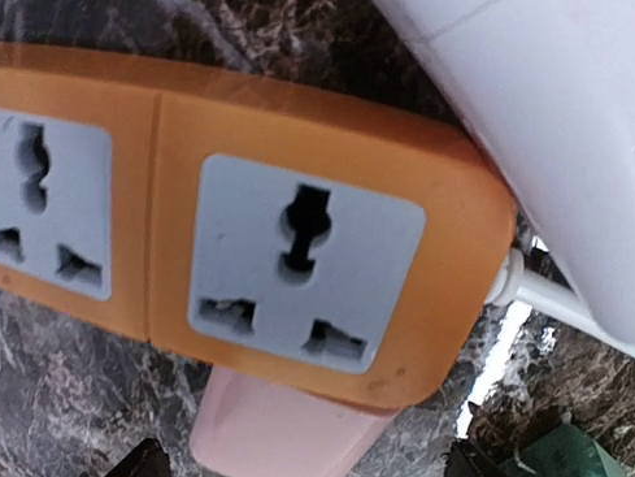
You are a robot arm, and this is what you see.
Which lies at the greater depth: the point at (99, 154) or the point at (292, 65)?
the point at (292, 65)
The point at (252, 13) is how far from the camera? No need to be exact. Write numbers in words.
eighty-one millimetres
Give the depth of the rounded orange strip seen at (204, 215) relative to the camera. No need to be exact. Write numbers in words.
sixty-seven millimetres
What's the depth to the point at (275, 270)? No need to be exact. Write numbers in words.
seventy millimetres
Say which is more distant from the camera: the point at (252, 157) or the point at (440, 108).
the point at (440, 108)
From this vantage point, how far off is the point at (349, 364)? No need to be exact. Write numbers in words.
seventy-six millimetres
